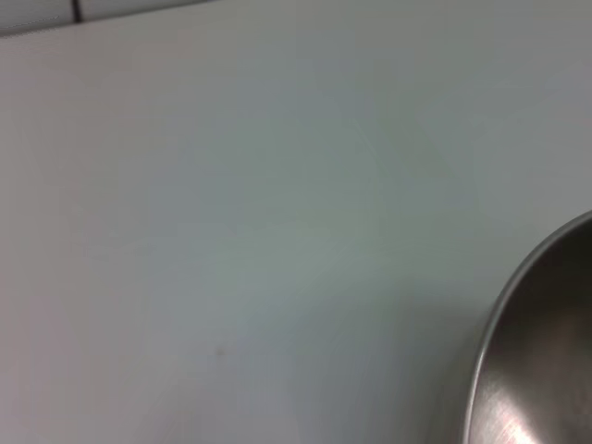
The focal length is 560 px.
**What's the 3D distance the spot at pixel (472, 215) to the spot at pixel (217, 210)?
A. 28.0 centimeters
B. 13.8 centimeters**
B

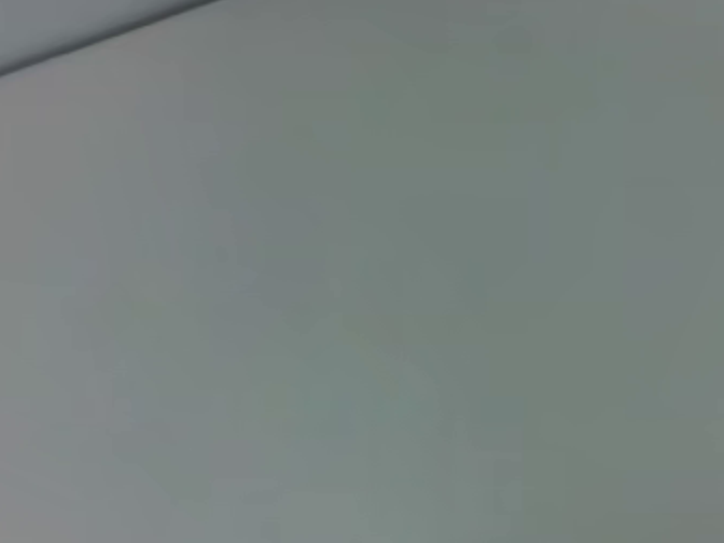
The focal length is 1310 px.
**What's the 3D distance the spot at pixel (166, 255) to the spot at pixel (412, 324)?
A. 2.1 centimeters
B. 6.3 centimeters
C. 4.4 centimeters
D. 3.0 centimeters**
B

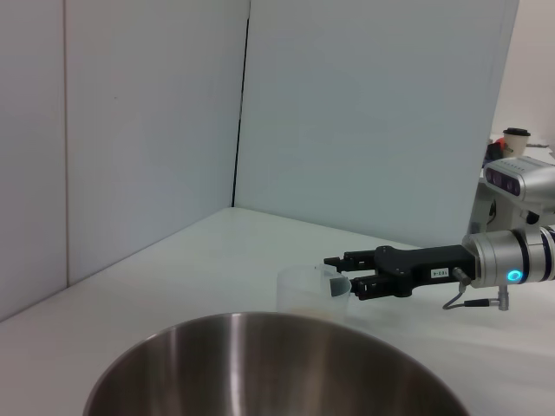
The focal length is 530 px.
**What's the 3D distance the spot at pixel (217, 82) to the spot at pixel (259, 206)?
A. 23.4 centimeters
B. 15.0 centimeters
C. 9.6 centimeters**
A

